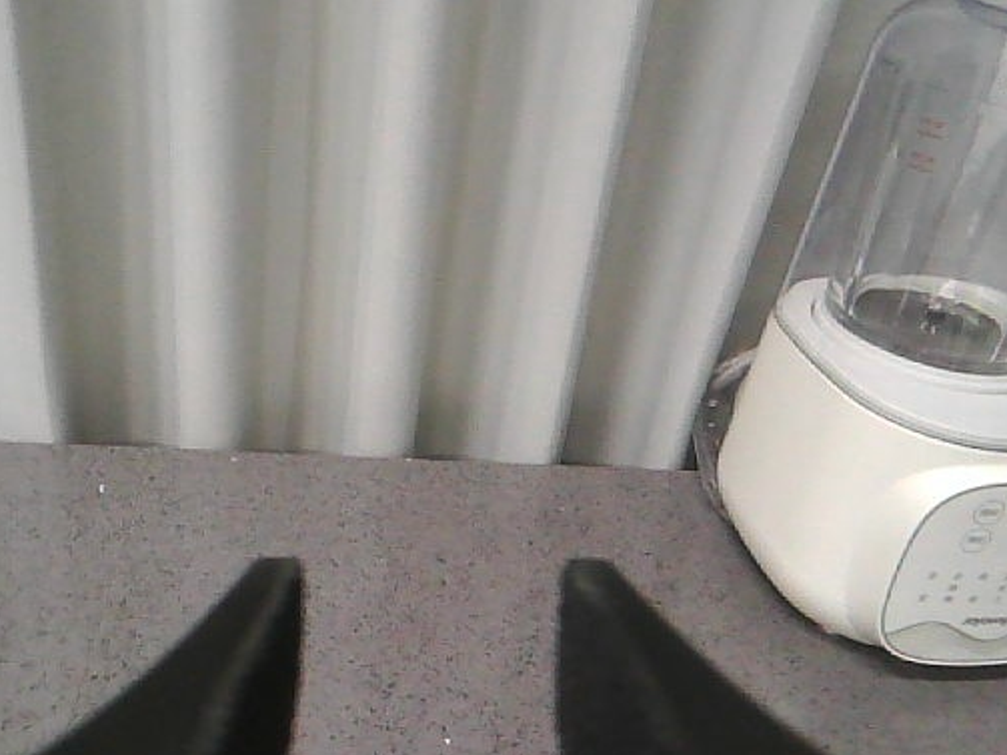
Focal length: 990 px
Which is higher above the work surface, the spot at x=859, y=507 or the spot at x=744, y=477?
The spot at x=859, y=507.

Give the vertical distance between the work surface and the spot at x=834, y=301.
18.4 cm.

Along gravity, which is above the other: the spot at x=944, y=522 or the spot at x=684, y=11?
The spot at x=684, y=11.

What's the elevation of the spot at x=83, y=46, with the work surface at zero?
27.5 cm.

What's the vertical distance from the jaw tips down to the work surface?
34.3 cm.

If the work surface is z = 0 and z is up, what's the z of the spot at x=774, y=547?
4.5 cm.

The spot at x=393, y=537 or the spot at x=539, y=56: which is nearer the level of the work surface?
The spot at x=393, y=537.

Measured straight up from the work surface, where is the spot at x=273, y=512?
0.0 cm.

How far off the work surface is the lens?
43.0 cm.

